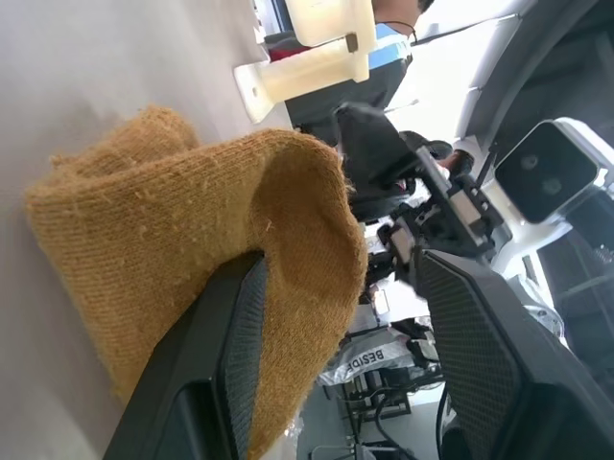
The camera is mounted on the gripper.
From the camera, how far is the spot at (291, 281), in cm?
Answer: 11.4 cm.
Who's farther from the camera here, the spot at (285, 387) or the spot at (391, 256)?
Answer: The spot at (391, 256).
How far apart are the spot at (285, 387) and the spot at (77, 295) in real space, point to point, in cm?
Answer: 6.4 cm.
